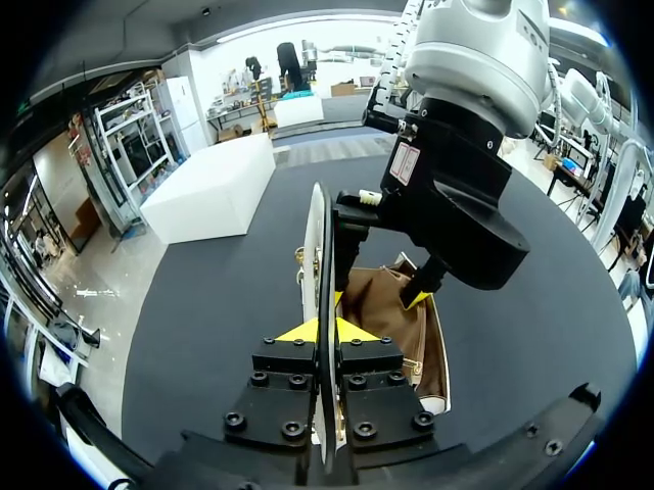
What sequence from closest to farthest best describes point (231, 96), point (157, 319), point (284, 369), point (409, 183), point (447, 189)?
point (284, 369) → point (447, 189) → point (409, 183) → point (157, 319) → point (231, 96)

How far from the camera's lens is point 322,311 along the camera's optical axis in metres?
0.10

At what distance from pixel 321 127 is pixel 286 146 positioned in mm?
349

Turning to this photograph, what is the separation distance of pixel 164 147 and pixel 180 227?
3511 millimetres

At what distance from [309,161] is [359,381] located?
31.58 inches

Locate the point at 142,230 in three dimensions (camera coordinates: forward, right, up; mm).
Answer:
(2301, -2683, 192)

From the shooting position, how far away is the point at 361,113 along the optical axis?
1391 mm

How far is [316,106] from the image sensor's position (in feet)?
4.23

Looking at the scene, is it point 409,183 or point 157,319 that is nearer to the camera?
point 409,183

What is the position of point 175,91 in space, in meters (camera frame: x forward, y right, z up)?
(2.703, -3.044, 3.060)

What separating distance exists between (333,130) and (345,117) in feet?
1.06

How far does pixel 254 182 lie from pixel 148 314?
451mm

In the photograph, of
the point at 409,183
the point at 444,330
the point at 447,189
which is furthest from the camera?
the point at 444,330

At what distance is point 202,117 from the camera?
12.285 feet

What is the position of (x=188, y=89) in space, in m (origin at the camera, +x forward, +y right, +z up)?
(3.088, -3.027, 3.380)

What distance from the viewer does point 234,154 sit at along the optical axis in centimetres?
54.7

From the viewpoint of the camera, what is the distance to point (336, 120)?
4.143 feet

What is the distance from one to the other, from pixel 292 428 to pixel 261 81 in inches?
210.90

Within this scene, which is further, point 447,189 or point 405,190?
point 405,190

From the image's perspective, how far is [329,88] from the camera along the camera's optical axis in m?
3.87

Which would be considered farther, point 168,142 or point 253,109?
point 253,109

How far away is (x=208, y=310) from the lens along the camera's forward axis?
35.6cm

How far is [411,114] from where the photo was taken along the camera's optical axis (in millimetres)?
118
